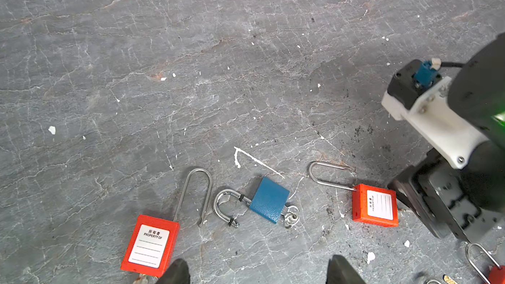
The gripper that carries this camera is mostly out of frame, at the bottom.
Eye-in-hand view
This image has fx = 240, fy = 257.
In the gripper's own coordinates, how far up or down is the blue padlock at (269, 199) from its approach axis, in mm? Down by 91 mm
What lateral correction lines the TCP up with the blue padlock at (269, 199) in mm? Right by 14 mm
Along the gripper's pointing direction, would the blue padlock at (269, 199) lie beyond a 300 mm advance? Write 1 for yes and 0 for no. 0
